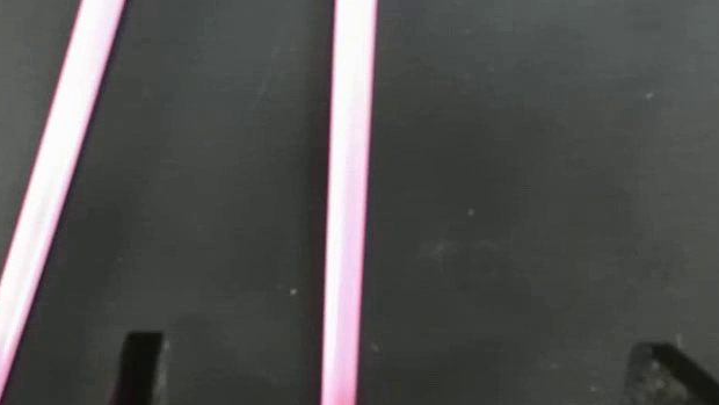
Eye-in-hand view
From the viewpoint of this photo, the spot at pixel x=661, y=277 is 18.5 centimetres away.
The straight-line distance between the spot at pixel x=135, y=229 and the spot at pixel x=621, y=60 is 10.0 centimetres.
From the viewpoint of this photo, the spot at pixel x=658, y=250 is 18.4 centimetres away.
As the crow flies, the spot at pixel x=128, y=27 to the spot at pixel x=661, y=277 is 11.9 centimetres.
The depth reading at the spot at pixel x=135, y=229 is 17.4 centimetres.
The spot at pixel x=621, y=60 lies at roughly 17.2 centimetres from the camera.
